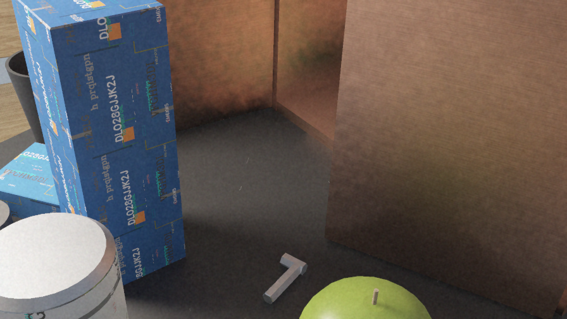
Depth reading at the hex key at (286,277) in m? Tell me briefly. Estimated at 0.420 meters.
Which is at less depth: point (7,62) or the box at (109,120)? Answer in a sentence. The box at (109,120) is the nearer one.
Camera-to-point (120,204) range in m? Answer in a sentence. I'd estimate 0.383 meters.
